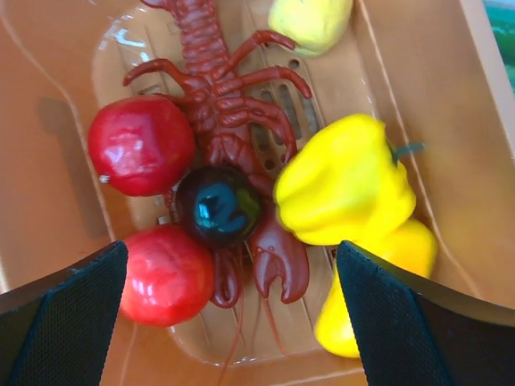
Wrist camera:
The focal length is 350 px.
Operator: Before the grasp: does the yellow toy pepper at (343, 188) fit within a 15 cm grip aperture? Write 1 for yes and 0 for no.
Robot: 1
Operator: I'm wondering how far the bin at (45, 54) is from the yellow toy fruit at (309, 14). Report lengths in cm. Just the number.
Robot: 20.7
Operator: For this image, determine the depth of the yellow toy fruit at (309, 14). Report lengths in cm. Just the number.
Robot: 24.4
